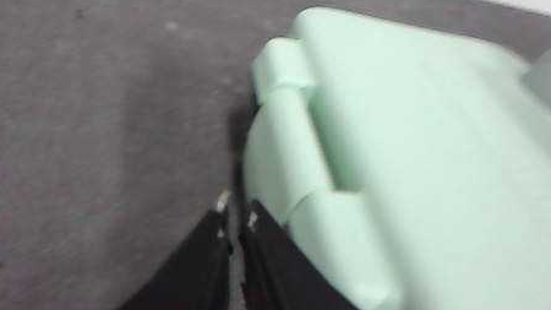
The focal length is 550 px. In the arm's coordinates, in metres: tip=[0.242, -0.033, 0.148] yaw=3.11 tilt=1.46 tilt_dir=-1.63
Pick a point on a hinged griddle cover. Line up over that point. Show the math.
Hinged griddle cover: at (424, 184)
Spot straight below the gripper: below the picture
Error right in the picture: about 0.085 m
Error up in the picture: about 0.086 m
Picture right, in the arm's axes = (cos(yaw), sin(yaw)) = (cos(3.11), sin(3.11)) = (-1.000, 0.032)
Picture up, in the arm's axes = (-sin(yaw), cos(yaw)) = (-0.032, -1.000)
Move = error right * picture right + error up * picture up = 0.085 * (-1.000, 0.032) + 0.086 * (-0.032, -1.000) = (-0.088, -0.083) m
Goal = tip + move = (0.242, -0.033) + (-0.088, -0.083) = (0.154, -0.116) m
Distance to move = sqrt((-0.088)^2 + (-0.083)^2) = 0.121 m
Lined up already (within 0.02 m)? 0.121 >= 0.02, so no
